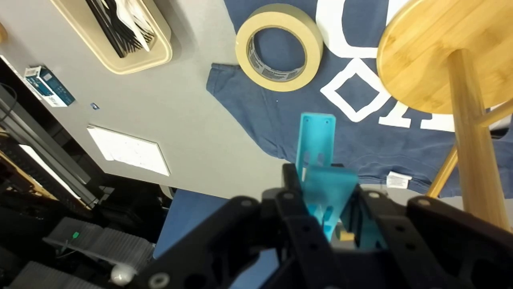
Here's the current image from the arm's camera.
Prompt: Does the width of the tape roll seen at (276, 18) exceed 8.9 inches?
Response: No.

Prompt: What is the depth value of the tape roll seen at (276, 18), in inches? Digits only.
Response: 13.6

